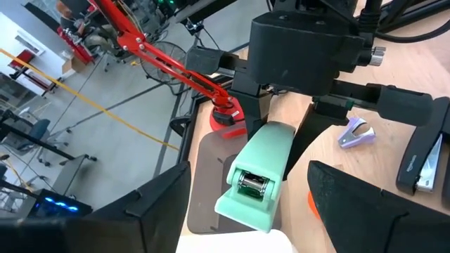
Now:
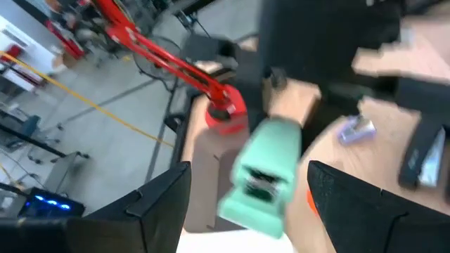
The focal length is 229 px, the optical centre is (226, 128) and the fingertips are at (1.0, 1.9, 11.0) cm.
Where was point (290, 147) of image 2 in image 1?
[282, 150]
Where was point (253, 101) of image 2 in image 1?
[250, 109]
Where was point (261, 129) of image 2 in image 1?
[258, 136]
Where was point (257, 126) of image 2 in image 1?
[256, 131]
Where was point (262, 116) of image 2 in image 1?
[261, 121]
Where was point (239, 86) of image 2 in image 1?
[236, 96]
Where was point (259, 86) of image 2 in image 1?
[256, 95]
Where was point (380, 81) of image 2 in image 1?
[367, 90]
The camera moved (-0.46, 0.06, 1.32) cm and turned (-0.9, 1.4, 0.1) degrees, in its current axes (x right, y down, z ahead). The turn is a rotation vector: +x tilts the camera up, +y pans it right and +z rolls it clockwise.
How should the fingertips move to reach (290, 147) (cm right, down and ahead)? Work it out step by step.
Same point in image 1: (282, 150)
Lens distortion: small
With the camera's turn undone = (282, 150) rotated by (0.9, -1.4, -0.1) degrees = (276, 146)
Shift in x = 276 - 290 = -14 px
Pixels from centre = 276 - 226 = 50 px
Depth = (focal length · move right - pixels from centre · move ahead) / shift = (229 · (-0.46) - 50 · 1.32) / (-14) = (-105.34 - 66) / (-14) = -171.34 / (-14) = 12.2 cm
Right of the camera = (x - centre x) · depth / focal length = (290 - 226) · 12.2 / 229 = 3.4 cm
Down from the camera = (y - centre y) · depth / focal length = (147 - 128) · 12.2 / 229 = 1.0 cm
Offset = (right, down, depth) - fingertips = (3.4, 1.0, 12.2) - (1.0, 1.9, 11.0) = (2.4, -0.9, 1.2) cm
Between the fingers? maybe
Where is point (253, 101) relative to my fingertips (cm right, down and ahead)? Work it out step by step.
Same point in image 1: (250, 109)
Lens distortion: small
With the camera's turn undone = (250, 109) rotated by (0.9, -1.4, -0.1) degrees = (244, 105)
Shift in x = 244 - 253 = -9 px, too small to triangulate
Estimated depth ≈ 17.5 cm
Right of the camera = (x - centre x) · depth / focal length = (253 - 226) · 17.5 / 229 = 2.1 cm
Down from the camera = (y - centre y) · depth / focal length = (101 - 128) · 17.5 / 229 = -2.1 cm
Offset = (right, down, depth) - fingertips = (2.1, -2.1, 17.5) - (1.0, 1.9, 11.0) = (1.1, -4.0, 6.5) cm
Between the fingers? no
